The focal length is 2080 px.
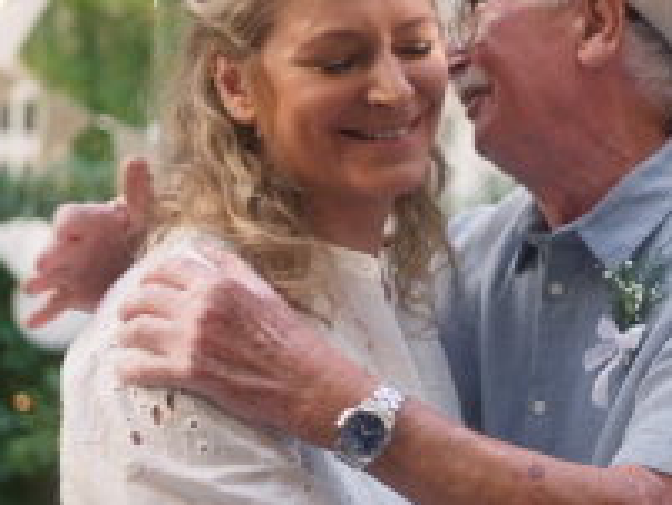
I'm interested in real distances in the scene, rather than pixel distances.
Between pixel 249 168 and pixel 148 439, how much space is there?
0.39m

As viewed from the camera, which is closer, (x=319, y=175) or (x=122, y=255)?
(x=319, y=175)

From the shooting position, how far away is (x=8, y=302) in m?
9.52

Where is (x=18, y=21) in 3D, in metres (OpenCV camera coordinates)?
(-1.11, -0.81, 7.45)

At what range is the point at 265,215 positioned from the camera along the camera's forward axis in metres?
2.15

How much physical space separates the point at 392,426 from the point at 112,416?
0.84 feet

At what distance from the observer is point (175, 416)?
6.22 ft

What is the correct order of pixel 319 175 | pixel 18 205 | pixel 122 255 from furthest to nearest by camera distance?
pixel 18 205, pixel 122 255, pixel 319 175

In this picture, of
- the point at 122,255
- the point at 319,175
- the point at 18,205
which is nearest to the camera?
the point at 319,175

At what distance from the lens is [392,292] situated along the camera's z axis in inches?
94.4

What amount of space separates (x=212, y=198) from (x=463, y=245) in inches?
27.0

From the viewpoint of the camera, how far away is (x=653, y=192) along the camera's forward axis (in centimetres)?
242

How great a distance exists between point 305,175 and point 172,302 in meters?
0.32

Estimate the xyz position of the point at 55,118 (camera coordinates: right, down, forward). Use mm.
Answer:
(-1019, -489, 7754)

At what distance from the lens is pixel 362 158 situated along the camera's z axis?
2.17 metres

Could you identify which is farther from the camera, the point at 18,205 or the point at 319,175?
the point at 18,205

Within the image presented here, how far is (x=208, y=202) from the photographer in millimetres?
2160

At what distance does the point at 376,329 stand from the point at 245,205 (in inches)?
9.1

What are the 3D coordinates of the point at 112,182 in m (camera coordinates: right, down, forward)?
(-1.05, -0.33, 9.98)

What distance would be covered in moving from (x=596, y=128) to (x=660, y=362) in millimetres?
437

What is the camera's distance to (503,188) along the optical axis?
10.8m

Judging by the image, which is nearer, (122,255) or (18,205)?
(122,255)

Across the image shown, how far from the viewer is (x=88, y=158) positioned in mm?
10799
